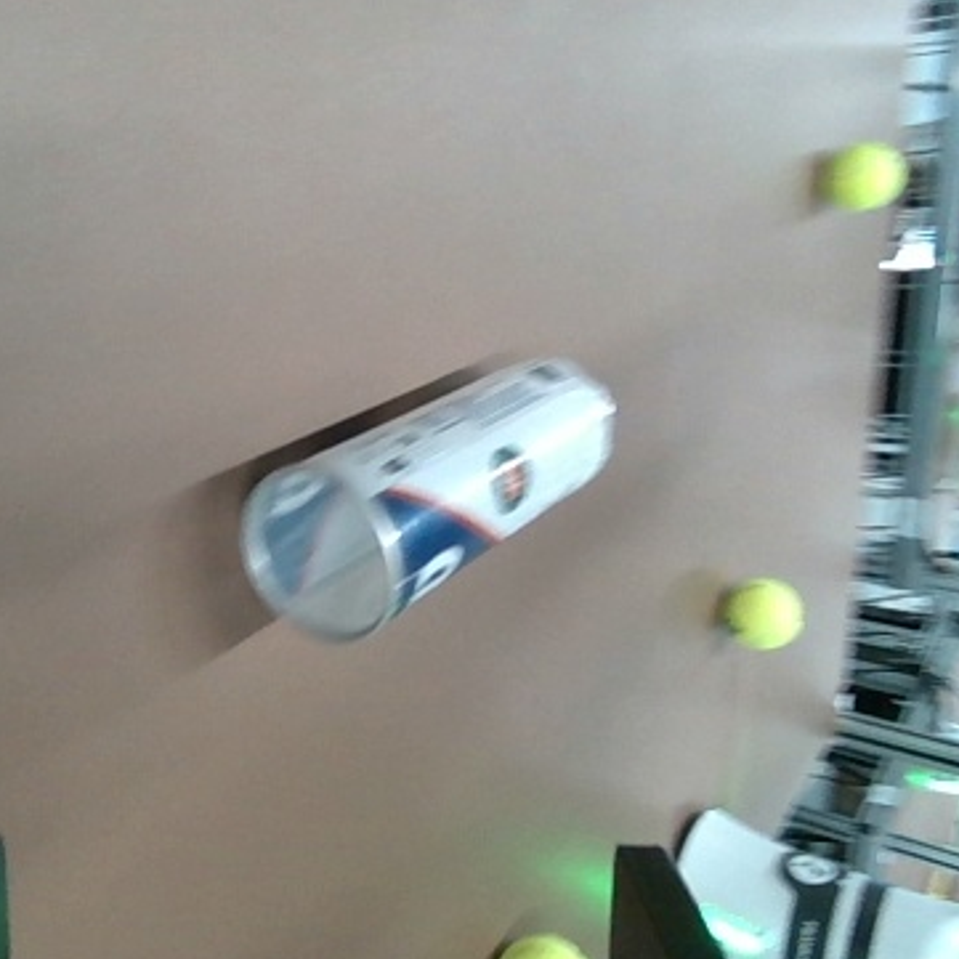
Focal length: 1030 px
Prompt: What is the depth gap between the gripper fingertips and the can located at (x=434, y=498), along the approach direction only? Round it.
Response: 0.26m

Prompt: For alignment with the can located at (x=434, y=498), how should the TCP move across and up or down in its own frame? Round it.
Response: 0.03m right, 0.05m up

